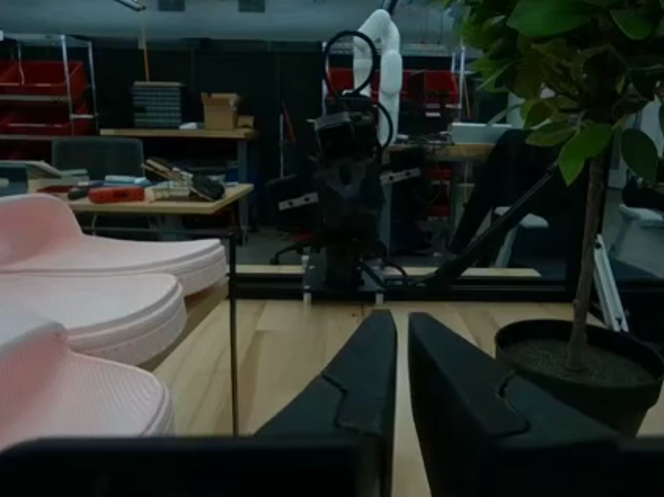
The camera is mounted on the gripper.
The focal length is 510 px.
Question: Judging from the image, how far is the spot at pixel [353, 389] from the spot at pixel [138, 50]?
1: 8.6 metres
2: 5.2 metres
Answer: 2

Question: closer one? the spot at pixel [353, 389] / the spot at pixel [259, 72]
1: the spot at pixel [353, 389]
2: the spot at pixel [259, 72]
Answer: 1

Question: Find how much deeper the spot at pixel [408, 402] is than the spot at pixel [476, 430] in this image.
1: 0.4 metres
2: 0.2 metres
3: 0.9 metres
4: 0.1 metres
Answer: 1

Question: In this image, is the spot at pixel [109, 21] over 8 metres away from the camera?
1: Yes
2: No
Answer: 2

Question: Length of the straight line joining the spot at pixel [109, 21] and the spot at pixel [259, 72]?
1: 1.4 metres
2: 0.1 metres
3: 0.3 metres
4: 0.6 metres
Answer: 1

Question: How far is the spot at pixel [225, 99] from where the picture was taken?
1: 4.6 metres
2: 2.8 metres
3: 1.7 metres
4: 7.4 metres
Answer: 1

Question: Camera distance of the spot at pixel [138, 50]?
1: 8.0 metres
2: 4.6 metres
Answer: 2

